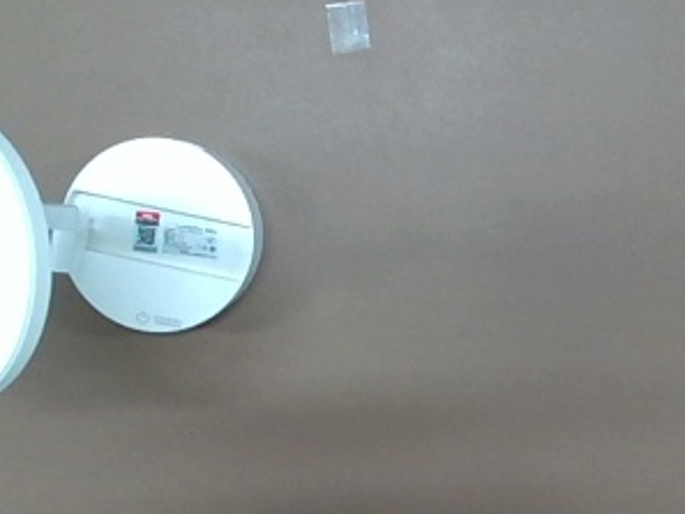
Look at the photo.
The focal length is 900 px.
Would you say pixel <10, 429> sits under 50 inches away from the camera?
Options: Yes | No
Yes
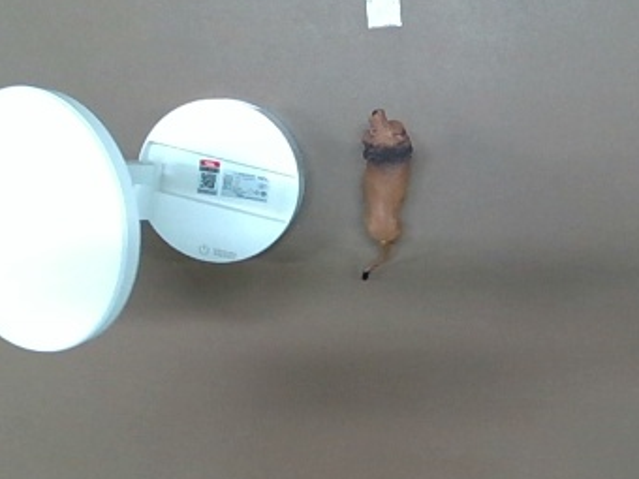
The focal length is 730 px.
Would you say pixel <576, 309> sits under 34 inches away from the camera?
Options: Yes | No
Yes
